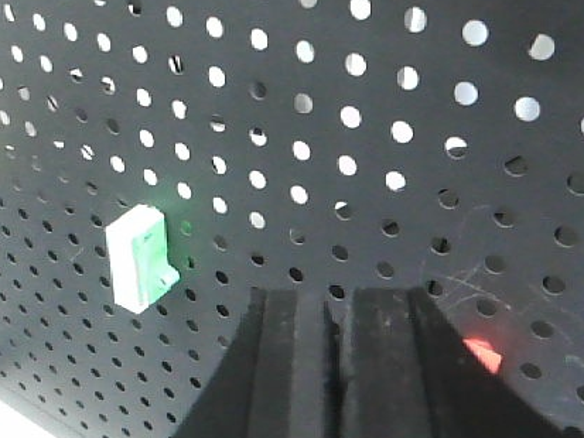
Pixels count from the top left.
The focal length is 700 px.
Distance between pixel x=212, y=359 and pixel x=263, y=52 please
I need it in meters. About 0.138 metres, straight-line.
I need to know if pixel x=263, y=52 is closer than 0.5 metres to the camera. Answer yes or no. yes
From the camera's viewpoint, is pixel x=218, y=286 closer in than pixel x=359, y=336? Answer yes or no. no
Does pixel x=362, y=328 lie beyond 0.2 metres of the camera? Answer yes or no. no
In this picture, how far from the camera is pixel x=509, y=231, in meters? It's roughly 0.195 metres from the lens.
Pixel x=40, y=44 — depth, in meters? Approximately 0.269 metres.
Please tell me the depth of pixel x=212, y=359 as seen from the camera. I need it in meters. Close to 0.295 metres.
